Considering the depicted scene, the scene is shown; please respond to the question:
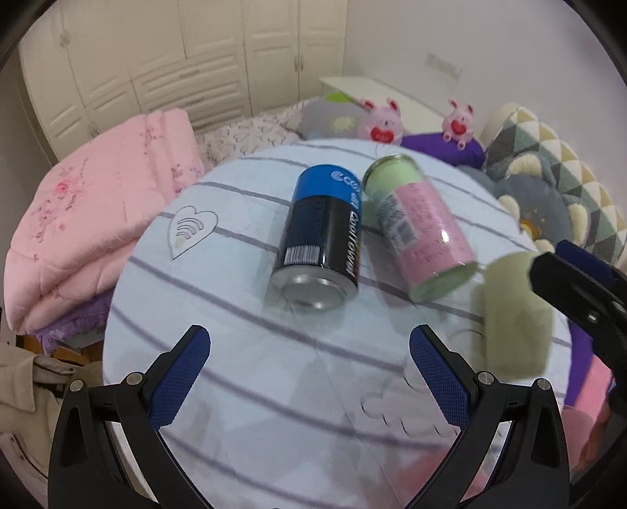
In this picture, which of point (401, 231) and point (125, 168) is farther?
point (125, 168)

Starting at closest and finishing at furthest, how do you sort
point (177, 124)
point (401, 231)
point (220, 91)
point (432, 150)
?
point (401, 231) → point (432, 150) → point (177, 124) → point (220, 91)

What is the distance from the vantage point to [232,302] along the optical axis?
0.640 ft

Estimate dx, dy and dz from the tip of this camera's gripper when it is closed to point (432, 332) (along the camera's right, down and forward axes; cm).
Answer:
(5.5, -0.1, -3.7)

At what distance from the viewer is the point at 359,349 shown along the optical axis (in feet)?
0.578

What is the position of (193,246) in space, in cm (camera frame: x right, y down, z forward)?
(-11.5, -1.2, 22.4)

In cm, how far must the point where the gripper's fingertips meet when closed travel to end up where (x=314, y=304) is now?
5.5

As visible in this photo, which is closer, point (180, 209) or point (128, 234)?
point (180, 209)

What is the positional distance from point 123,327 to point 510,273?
0.352 metres

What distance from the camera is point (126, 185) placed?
559mm

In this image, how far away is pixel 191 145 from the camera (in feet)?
2.662

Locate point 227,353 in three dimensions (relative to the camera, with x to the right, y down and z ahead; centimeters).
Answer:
(-6.3, 7.5, 17.2)

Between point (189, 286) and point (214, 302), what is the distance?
3.1cm

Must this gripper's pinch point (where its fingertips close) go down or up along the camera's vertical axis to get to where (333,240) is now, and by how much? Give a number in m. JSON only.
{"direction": "up", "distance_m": 0.046}

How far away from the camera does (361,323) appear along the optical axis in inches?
7.38

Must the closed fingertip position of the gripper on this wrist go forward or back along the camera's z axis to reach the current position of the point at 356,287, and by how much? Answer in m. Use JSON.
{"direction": "forward", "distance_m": 0.032}

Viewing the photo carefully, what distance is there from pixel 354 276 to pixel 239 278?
0.103 meters

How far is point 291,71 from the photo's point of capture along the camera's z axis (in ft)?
4.617

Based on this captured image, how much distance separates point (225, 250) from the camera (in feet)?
0.728

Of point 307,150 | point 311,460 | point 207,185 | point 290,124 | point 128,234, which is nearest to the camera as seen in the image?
point 311,460

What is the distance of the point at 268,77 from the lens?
1.389 meters

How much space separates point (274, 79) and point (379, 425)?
1945mm

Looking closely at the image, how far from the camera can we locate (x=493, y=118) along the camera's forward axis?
0.593 metres

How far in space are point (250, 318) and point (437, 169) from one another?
318mm

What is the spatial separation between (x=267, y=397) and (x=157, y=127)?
3.817ft

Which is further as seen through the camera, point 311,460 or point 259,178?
point 259,178

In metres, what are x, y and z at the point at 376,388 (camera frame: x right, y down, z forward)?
(0.052, 0.099, 0.159)
